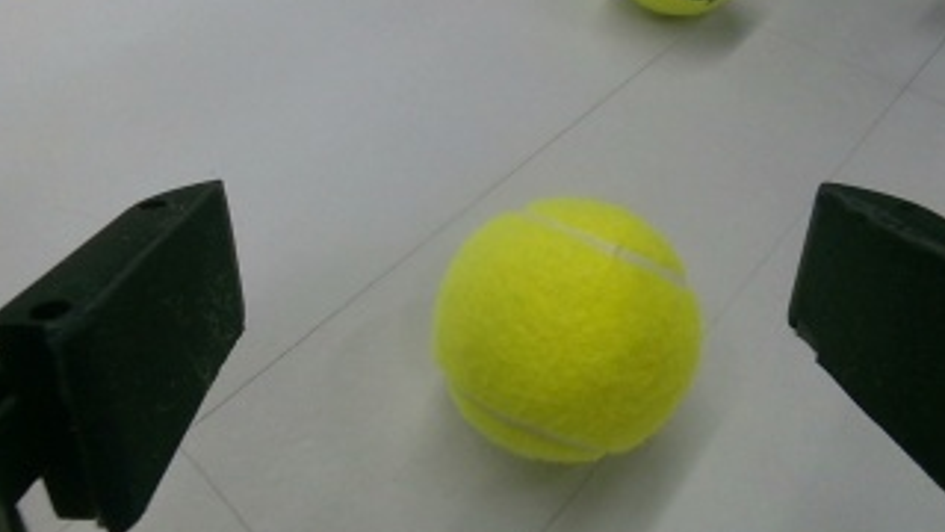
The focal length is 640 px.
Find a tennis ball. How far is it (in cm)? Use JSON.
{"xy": [568, 317], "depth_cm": 13.6}
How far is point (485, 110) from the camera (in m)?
0.271
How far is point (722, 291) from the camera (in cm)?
21.4
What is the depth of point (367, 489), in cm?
17.3
